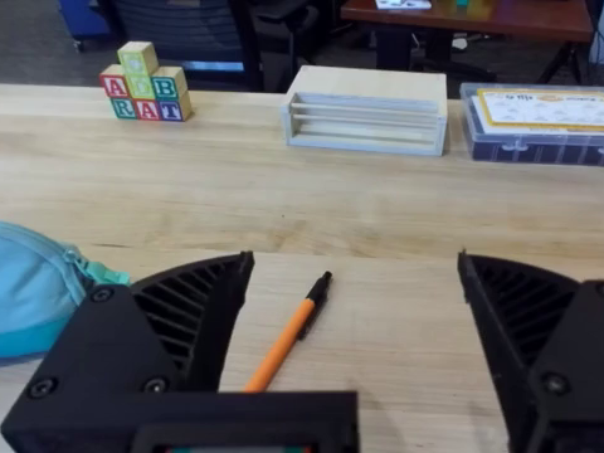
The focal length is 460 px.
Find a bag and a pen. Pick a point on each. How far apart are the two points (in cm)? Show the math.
Bag: at (6, 290), depth ≈ 30.3 cm
Pen: at (286, 334), depth ≈ 33.1 cm
Gap across the image ≈ 18.4 cm
Depth gap = 33.1 - 30.3 = 2.8 cm
Total distance = sqrt(gap across the image^2 + depth gap^2) = sqrt(18.4^2 + 2.8^2) = 18.6 cm
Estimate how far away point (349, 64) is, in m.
2.682
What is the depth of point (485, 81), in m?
2.587
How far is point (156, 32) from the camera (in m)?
1.393
